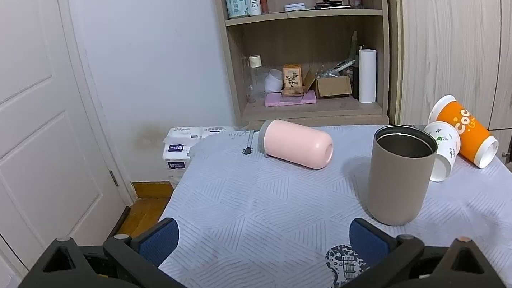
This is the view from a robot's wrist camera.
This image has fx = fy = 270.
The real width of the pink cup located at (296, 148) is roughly 61 millimetres.
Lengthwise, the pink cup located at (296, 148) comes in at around 123 millimetres.
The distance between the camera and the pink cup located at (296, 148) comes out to 403 millimetres.
